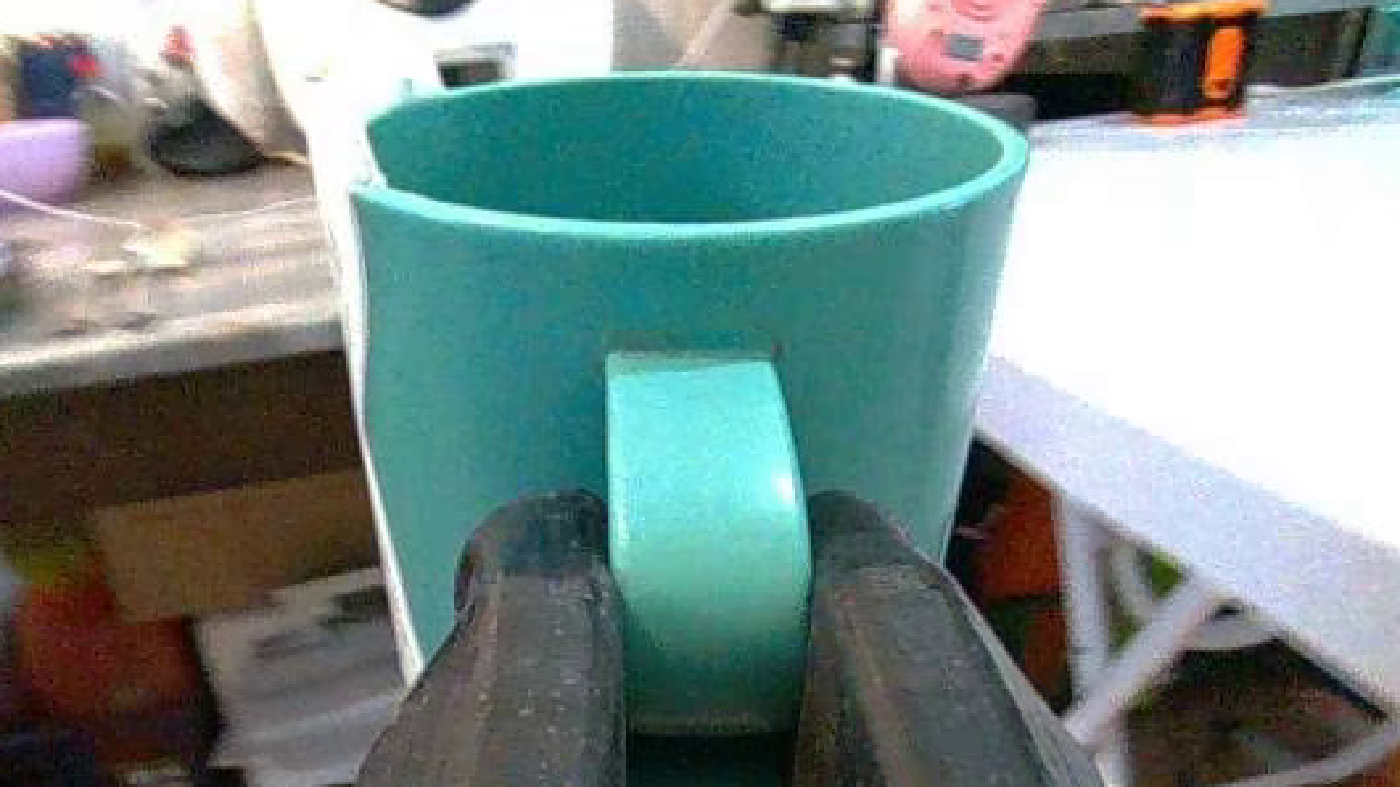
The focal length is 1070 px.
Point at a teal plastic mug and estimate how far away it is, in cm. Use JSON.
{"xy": [804, 225], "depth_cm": 8.8}
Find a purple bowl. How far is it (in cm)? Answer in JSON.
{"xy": [30, 157], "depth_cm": 93.7}
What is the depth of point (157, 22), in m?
1.05
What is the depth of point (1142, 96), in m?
0.89
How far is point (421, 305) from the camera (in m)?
0.10
